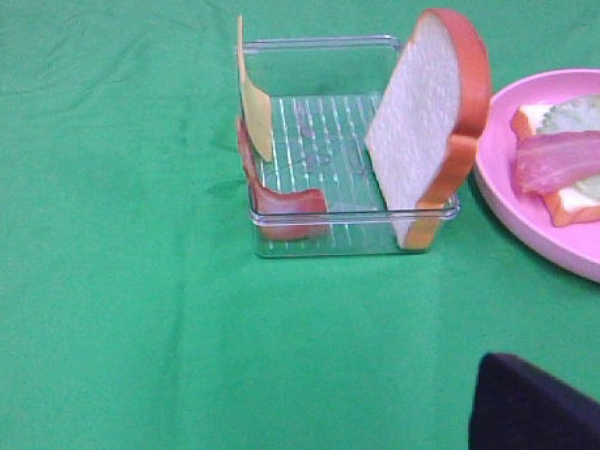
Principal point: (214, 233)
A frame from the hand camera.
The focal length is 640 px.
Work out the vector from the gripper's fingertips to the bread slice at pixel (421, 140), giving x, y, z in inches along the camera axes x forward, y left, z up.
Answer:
(11.5, -5.2, 3.6)
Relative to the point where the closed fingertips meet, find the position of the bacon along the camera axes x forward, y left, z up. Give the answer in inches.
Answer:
(13.3, -9.4, 3.3)
